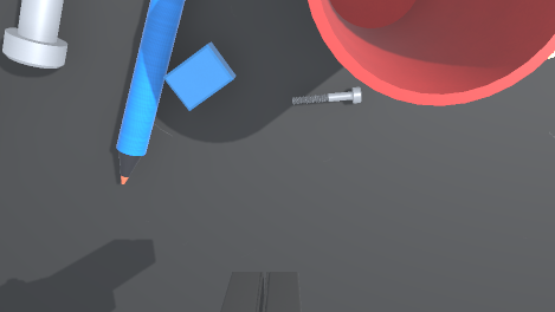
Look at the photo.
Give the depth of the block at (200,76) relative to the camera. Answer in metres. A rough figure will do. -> approx. 0.22 m
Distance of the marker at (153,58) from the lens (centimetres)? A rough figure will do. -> approx. 22 cm
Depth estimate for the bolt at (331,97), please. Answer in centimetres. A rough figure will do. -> approx. 23 cm
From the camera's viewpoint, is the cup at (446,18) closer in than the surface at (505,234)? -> yep
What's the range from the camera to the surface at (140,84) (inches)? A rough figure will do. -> approx. 9 in
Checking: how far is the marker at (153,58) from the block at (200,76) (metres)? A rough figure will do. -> approx. 0.02 m
